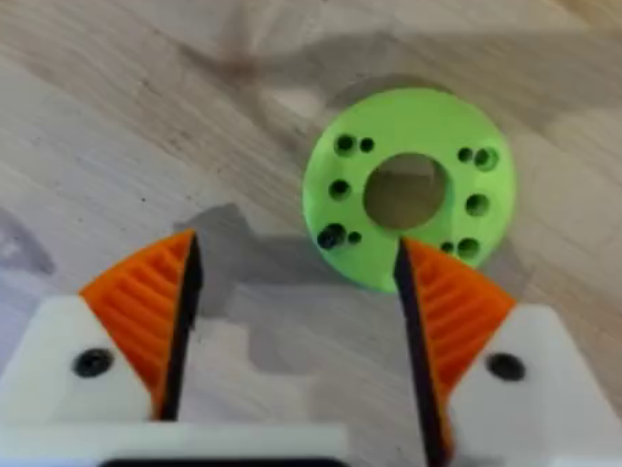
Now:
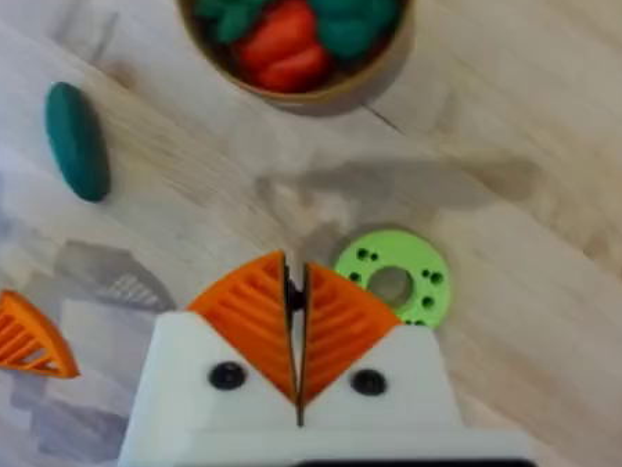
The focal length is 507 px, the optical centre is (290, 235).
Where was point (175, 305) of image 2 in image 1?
[48, 259]
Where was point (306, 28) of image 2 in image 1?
out of view
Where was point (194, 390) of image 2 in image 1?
on the gripper
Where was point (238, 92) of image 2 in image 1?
out of view
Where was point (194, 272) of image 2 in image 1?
[69, 200]
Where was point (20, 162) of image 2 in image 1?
out of view
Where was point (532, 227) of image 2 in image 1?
out of view
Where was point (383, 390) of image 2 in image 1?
on the gripper
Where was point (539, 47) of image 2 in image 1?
out of view
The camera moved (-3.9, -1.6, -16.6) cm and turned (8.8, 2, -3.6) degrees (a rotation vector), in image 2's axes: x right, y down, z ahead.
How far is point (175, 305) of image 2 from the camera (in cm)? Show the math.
In image 1: (48, 259)
Lens distortion: small
With the camera's turn undone = (48, 259) rotated by (-8.8, -2, 3.6) degrees = (18, 323)
Shift in x = 18 - 175 = -157 px
Pixels from centre = 18 - 290 = -272 px
Depth = (focal length * move right - pixels from centre * move ahead) / shift = (507 * (-3.9) - (-272) * (-16.6)) / (-157) = (-1977.3 - 4515.2) / (-157) = -6492.5 / (-157) = 41.4 cm
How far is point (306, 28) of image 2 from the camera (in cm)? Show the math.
In image 1: out of view, so can't triangulate
Estimated depth ≈ 31.7 cm
